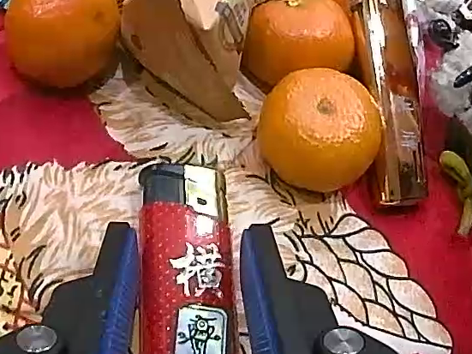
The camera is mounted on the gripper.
**Question:** How wide does the orange near 321,122 measure?
**Answer:** 3.7 centimetres

